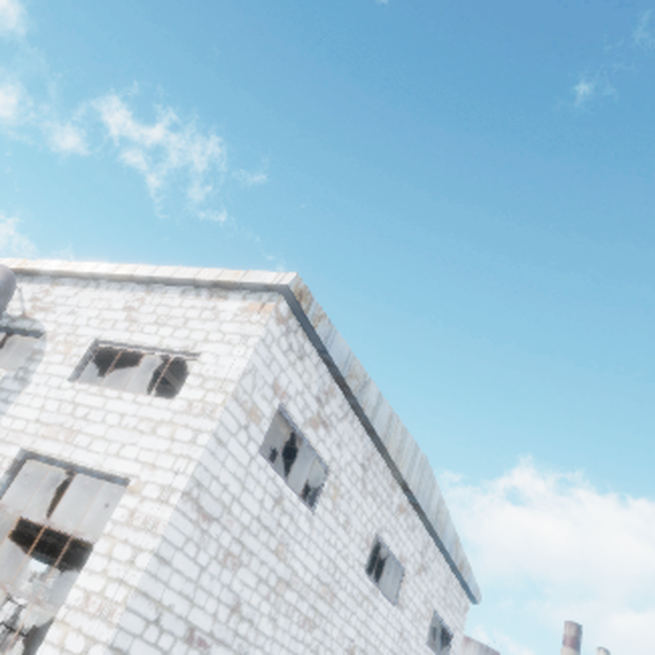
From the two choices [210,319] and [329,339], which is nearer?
[210,319]

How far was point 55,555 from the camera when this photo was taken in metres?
32.7

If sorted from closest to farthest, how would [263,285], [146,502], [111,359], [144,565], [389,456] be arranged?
[144,565], [146,502], [263,285], [389,456], [111,359]

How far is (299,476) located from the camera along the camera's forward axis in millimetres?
22631

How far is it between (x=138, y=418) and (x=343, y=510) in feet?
19.9

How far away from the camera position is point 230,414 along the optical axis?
1151 centimetres

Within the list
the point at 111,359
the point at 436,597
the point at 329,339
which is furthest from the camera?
the point at 436,597

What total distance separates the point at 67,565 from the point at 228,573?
2376 centimetres

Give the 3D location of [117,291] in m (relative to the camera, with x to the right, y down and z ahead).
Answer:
(-4.76, -0.84, 14.47)

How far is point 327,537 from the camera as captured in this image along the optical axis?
49.8 feet

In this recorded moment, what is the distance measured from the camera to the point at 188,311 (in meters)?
13.2

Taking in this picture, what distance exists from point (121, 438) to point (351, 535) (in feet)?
22.7

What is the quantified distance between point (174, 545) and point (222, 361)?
3161 millimetres

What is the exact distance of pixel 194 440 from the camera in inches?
438

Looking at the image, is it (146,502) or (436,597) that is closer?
(146,502)

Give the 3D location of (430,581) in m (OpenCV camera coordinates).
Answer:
(3.23, 7.99, 21.77)

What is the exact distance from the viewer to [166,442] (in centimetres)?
1132

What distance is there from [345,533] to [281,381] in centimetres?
507

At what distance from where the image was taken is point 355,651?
17029 mm

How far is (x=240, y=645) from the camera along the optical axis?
1247 cm

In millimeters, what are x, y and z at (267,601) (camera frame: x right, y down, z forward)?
(-1193, 5217, 13139)

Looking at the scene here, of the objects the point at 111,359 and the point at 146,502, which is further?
the point at 111,359

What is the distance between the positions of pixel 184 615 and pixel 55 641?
6.48ft
